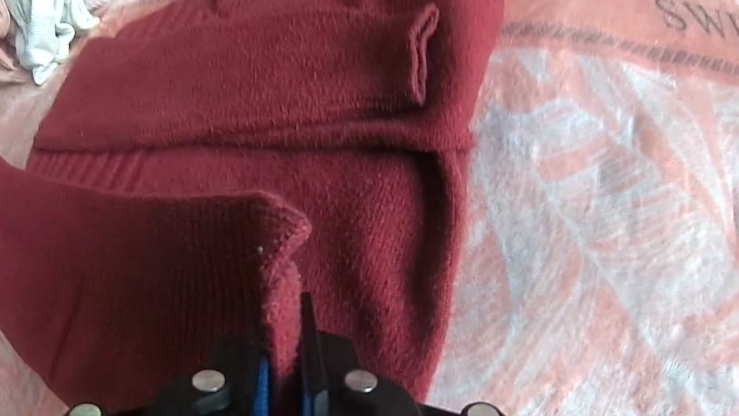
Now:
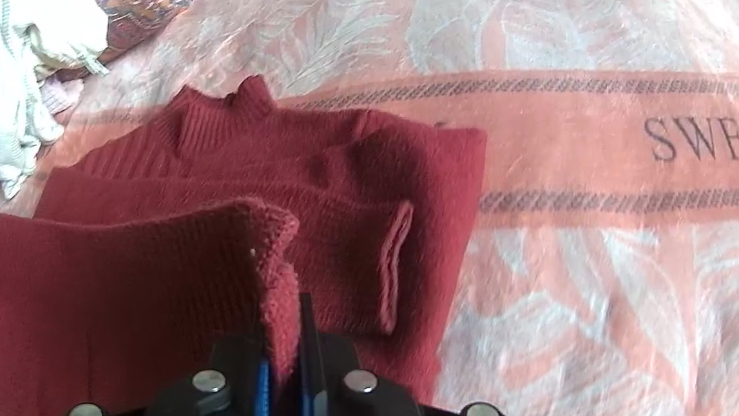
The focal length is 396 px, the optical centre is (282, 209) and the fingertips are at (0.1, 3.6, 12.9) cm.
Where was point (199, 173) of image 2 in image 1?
[236, 17]
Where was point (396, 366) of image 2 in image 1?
[427, 127]
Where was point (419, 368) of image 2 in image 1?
[451, 129]
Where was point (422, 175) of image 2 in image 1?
out of view
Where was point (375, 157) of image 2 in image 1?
out of view
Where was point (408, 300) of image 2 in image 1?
[437, 75]
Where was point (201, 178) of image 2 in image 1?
[239, 19]
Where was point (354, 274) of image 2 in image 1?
[383, 62]
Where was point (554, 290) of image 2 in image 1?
[579, 99]
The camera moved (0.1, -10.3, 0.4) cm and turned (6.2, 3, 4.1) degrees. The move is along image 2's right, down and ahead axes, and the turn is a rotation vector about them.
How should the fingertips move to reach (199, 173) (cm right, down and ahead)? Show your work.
Same point in image 1: (236, 17)
Lens distortion: too large to triangulate
Depth ≈ 34.7 cm
Right of the camera = (x - centre x) * depth / focal length = (199 - 282) * 34.7 / 396 = -7.3 cm
Down from the camera = (y - centre y) * depth / focal length = (173 - 209) * 34.7 / 396 = -3.2 cm
Offset = (right, down, depth) - fingertips = (-7.3, -3.2, 34.7) - (0.1, 3.6, 12.9) = (-7.4, -6.8, 21.8) cm
If I closed now, would that point be between the fingertips? no
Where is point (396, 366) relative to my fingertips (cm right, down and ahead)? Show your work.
Same point in image 1: (427, 127)
Lens distortion: too large to triangulate
Depth ≈ 18.4 cm
Right of the camera ≈ 5.8 cm
Down from the camera ≈ 8.0 cm
Offset = (right, down, depth) - fingertips = (5.8, 8.0, 18.4) - (0.1, 3.6, 12.9) = (5.7, 4.4, 5.5) cm
If I closed now, would that point be between the fingertips? no
